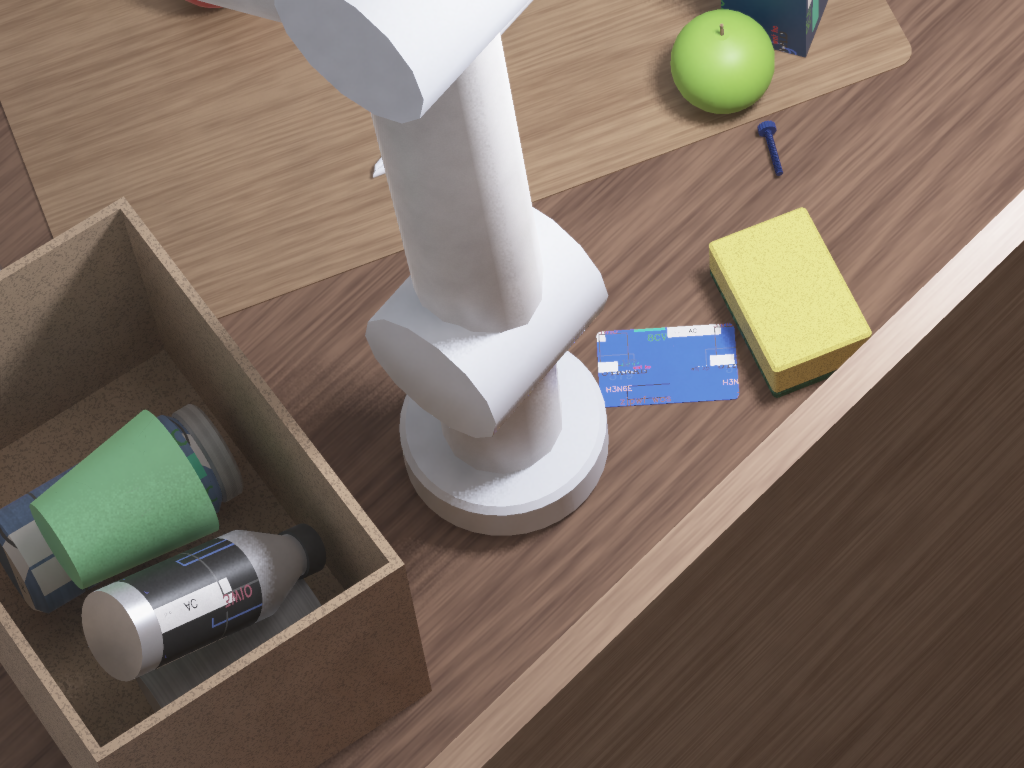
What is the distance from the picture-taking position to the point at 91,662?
83.16 inches

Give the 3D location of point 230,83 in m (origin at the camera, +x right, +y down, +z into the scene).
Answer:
(-0.185, -0.197, 2.313)

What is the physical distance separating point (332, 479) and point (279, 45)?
452mm

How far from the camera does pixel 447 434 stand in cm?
211.8

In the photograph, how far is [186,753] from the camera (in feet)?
6.414

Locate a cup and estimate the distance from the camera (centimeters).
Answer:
(124, 504), 199.7 centimeters

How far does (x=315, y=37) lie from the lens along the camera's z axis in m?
1.755

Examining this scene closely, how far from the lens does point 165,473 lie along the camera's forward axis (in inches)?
78.77

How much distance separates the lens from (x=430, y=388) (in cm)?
202.1

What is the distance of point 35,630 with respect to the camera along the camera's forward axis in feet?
6.973

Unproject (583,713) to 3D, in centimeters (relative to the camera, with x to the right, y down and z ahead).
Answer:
(3.6, 16.6, 177.1)

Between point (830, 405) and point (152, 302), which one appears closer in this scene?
point (830, 405)

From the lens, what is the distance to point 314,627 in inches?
76.15

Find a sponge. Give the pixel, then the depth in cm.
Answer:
(788, 301), 216.4 cm

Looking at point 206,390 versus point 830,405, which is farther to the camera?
point 206,390

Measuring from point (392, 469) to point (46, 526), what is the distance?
24.9cm

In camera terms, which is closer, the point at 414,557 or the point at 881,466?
the point at 881,466

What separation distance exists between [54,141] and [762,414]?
504mm

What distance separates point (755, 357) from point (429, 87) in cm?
51.1
